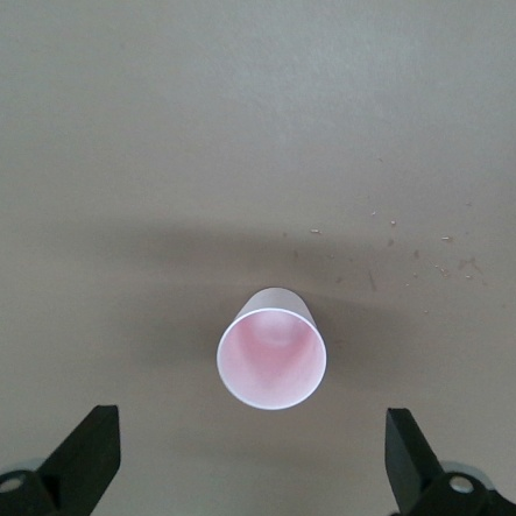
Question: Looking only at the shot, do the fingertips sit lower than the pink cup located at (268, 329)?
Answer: yes

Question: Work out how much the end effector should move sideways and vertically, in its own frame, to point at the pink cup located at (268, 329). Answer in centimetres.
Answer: left: 0.3; down: 2.9

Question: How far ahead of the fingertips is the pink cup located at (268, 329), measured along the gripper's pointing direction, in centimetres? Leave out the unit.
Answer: 22.9

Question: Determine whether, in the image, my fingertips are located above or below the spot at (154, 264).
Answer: below

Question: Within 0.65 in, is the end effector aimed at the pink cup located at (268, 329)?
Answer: no

